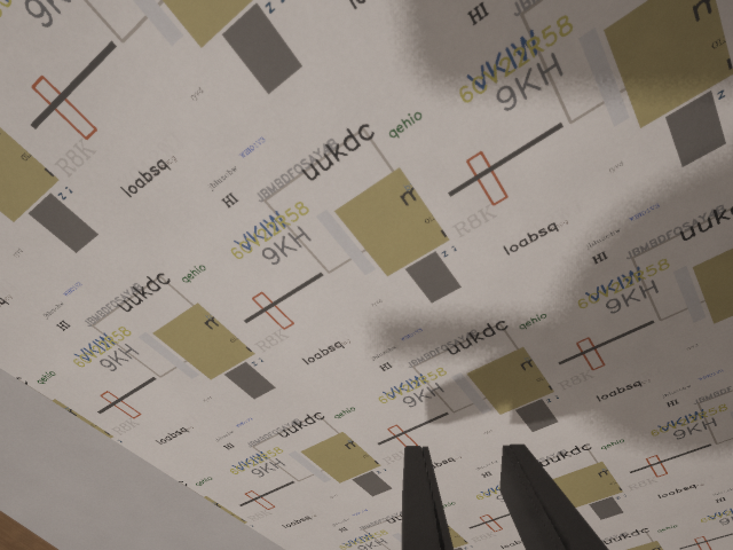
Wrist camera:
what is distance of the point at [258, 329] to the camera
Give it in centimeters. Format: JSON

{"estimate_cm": 11.1}

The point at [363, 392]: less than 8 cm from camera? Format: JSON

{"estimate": false}

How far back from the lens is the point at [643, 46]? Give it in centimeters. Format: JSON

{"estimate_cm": 7.7}

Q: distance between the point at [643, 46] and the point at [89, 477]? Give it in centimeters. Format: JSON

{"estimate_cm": 18.7}

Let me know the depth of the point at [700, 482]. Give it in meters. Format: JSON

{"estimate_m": 0.145}

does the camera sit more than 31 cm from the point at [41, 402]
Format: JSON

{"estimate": false}

